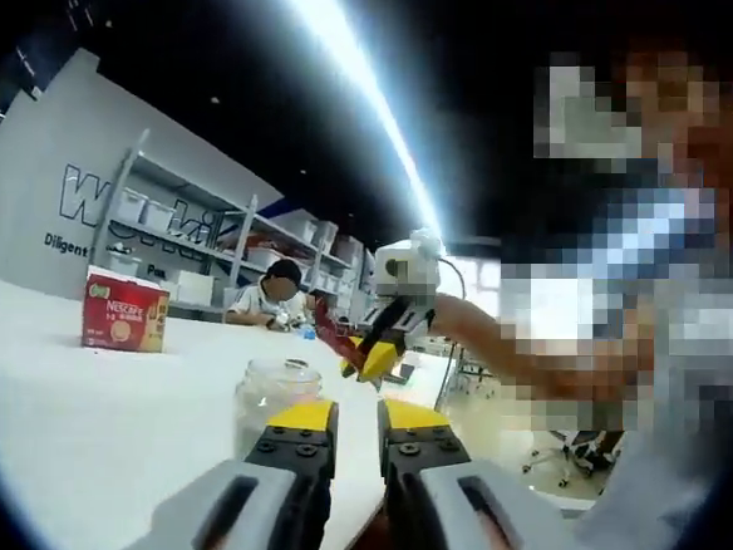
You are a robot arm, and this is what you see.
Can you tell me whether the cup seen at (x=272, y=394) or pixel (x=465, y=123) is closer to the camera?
cup seen at (x=272, y=394)
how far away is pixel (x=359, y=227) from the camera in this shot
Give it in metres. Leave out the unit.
5.22
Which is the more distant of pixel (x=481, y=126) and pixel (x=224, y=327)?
pixel (x=481, y=126)
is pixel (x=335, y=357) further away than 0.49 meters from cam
Yep
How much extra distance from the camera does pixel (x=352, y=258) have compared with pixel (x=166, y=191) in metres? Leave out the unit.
2.89
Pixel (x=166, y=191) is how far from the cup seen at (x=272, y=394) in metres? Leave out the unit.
3.00
